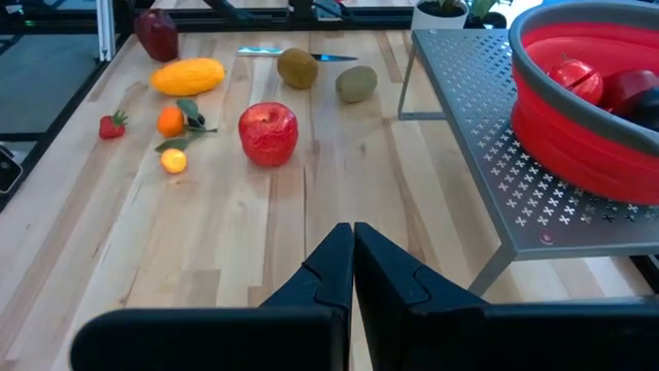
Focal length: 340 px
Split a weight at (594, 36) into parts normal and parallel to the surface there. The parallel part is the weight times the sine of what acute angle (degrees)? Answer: 54
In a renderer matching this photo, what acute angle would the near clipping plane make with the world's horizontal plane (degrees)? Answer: 40
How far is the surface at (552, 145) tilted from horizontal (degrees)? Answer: 67
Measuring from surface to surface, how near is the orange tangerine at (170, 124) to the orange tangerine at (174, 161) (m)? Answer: 0.056
